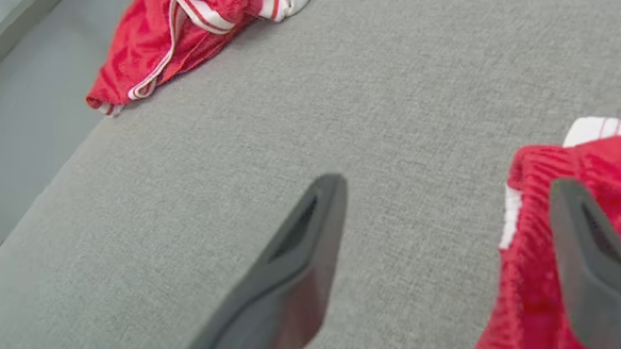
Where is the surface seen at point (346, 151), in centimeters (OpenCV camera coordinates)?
(1.8, -1.2, 26.6)

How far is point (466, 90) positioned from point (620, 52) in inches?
2.85

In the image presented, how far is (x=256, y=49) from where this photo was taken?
412 millimetres

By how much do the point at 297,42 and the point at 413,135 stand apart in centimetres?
16.7

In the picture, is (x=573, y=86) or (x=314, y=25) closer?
(x=573, y=86)

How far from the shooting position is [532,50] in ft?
0.749

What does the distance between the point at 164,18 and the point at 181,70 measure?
0.058 metres

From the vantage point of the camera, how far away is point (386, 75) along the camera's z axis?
287 millimetres

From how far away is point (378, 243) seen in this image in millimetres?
218

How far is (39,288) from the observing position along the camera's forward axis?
39.8 cm

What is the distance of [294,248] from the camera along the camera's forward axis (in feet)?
0.295

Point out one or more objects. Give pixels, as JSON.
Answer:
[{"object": "waistband", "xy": [521, 287]}]

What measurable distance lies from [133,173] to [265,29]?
144 millimetres

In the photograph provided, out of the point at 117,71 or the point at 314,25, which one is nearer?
the point at 314,25

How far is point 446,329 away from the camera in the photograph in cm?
17.6

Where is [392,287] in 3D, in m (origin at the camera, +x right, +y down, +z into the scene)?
(0.031, 0.044, 0.200)

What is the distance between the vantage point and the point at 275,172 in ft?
0.964
